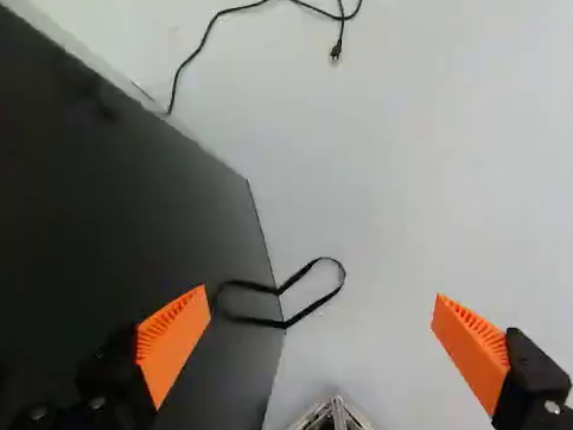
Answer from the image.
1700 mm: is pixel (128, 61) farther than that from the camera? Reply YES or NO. NO
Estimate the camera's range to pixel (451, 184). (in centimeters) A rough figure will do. Estimated at 80 cm.
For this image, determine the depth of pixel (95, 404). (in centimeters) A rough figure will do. I'd say 10 cm.
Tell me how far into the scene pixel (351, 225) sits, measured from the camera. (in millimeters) Maybe 822 mm.
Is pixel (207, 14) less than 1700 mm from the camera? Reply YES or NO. YES
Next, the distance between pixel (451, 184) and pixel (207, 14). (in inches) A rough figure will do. Straight line: 34 in.
